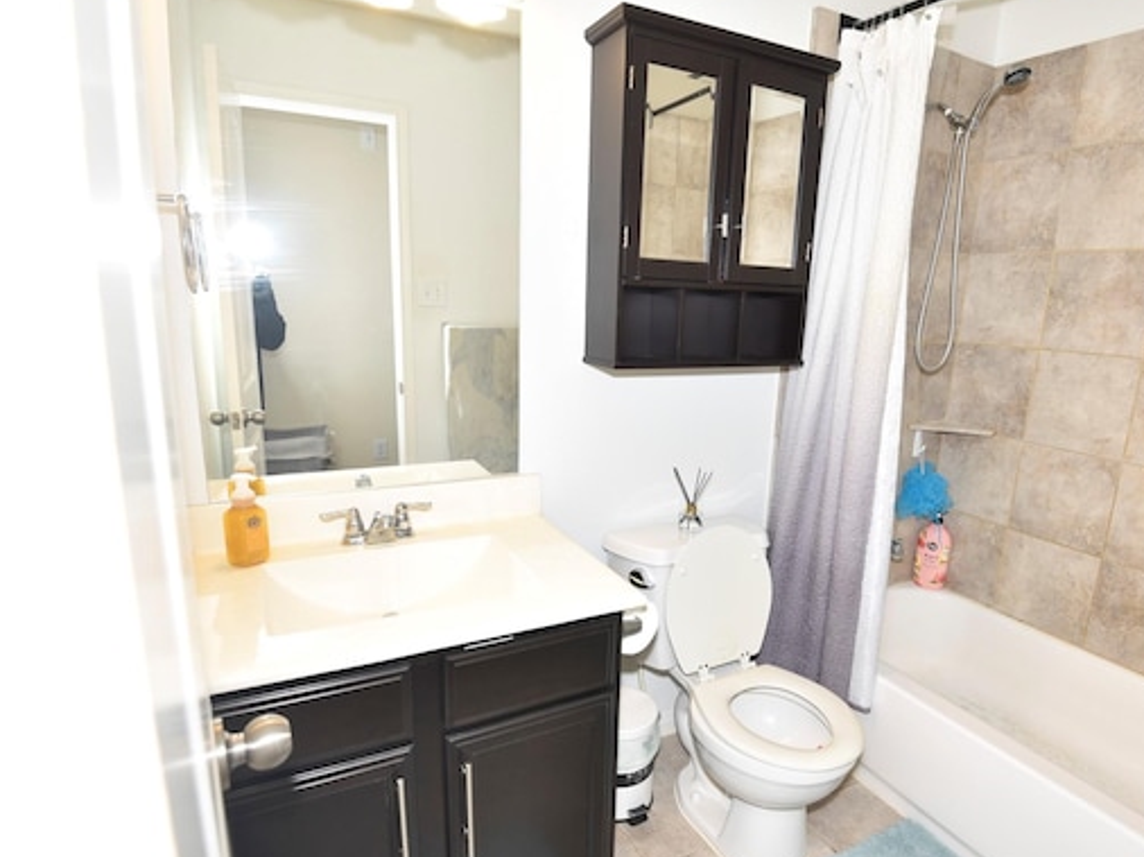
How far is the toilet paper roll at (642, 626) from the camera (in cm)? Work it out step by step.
Edge pixels: (646, 601), (641, 654)
Actual size ≈ 11.9 cm
Size in pixels = √((646 − 641)² + (654 − 601)²) = 53 px
Focal length ≈ 680 px
Depth = focal length × actual size ÷ size in pixels = 680 × 11.9 ÷ 53 = 152.7 cm
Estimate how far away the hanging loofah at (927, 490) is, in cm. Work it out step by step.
Edge pixels: (924, 460), (924, 520)
Actual size ≈ 20.9 cm
Size in pixels = 520 − 460 = 60 px
Depth = focal length × actual size ÷ size in pixels = 680 × 20.9 ÷ 60 = 236.9 cm
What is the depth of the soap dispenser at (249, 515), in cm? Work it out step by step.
Edge pixels: (241, 472), (248, 568)
Actual size ≈ 20.0 cm
Size in pixels = √((248 − 241)² + (568 − 472)²) = 96 px
Depth = focal length × actual size ÷ size in pixels = 680 × 20.0 ÷ 96 = 141.7 cm
